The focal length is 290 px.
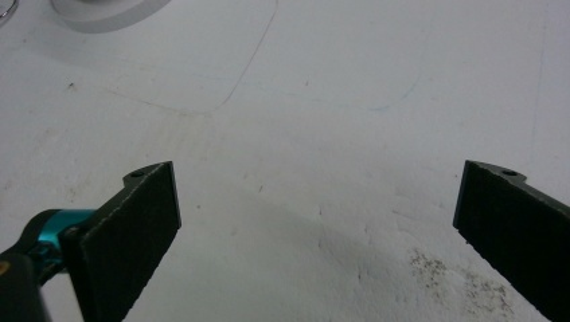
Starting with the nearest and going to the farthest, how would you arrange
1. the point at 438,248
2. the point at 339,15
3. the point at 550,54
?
the point at 438,248
the point at 550,54
the point at 339,15

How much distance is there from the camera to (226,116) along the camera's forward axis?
22.5 cm

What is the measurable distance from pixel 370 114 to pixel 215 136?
0.113 meters

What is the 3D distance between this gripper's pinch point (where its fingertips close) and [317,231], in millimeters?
75

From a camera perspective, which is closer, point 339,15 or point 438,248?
point 438,248

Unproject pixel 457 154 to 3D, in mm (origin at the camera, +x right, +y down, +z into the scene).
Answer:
(106, -3, 179)

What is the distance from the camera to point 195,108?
0.234 m

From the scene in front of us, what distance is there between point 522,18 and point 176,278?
11.70 inches

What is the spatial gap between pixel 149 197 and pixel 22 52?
0.360 meters

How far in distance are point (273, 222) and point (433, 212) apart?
3.73 inches

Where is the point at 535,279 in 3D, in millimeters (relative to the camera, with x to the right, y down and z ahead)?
(60, 28, 69)

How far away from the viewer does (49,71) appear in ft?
0.953

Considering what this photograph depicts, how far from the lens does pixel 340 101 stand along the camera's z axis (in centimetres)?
21.0

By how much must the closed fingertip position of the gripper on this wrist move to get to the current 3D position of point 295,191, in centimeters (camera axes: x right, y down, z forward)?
(-0.2, 1.3, 7.7)

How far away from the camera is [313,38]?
0.784 ft

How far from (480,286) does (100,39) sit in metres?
0.374

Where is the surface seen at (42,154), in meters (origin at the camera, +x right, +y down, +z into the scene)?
(-0.206, -0.005, 0.247)

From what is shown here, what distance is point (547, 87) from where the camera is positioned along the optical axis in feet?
0.605

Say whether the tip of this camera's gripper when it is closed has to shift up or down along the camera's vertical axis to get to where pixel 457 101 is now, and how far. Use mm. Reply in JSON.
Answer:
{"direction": "up", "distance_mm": 46}

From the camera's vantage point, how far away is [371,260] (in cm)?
16.5

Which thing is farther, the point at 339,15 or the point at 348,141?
the point at 339,15

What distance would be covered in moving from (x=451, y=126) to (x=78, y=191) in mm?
272

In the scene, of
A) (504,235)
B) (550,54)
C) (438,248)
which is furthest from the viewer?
(550,54)

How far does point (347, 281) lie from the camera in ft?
0.534

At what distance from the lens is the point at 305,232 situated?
0.178m

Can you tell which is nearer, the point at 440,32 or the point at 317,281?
the point at 317,281

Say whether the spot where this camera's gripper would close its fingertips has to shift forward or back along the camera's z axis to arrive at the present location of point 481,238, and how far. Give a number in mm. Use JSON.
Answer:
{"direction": "back", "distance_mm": 27}
